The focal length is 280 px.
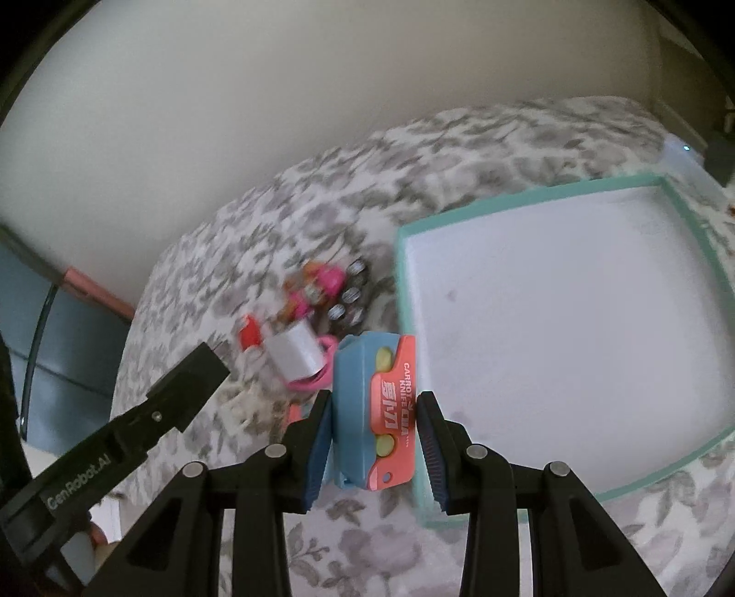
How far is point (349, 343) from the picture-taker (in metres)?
0.119

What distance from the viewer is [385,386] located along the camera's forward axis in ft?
0.368

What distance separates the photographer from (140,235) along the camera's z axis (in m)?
0.661

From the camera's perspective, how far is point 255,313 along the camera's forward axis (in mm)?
325

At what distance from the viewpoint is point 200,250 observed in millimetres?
509

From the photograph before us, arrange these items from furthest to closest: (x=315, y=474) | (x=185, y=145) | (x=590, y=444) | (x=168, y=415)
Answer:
(x=185, y=145)
(x=590, y=444)
(x=168, y=415)
(x=315, y=474)

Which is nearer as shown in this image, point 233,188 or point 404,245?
point 404,245

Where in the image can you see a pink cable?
[330,367]

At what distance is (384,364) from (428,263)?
0.486 feet

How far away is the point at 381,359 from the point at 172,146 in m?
0.677

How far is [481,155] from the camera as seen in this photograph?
0.268 m

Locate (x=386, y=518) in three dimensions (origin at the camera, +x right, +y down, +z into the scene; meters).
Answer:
(0.010, 0.142, 0.171)

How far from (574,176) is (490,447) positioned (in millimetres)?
266

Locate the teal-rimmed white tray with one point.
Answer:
(680, 202)

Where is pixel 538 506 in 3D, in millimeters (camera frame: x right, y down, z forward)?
(49, 54, 59)

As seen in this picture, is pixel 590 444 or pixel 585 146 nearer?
pixel 590 444

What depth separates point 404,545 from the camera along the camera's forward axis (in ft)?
0.514

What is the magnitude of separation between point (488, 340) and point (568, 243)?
112 mm

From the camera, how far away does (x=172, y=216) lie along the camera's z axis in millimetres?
604
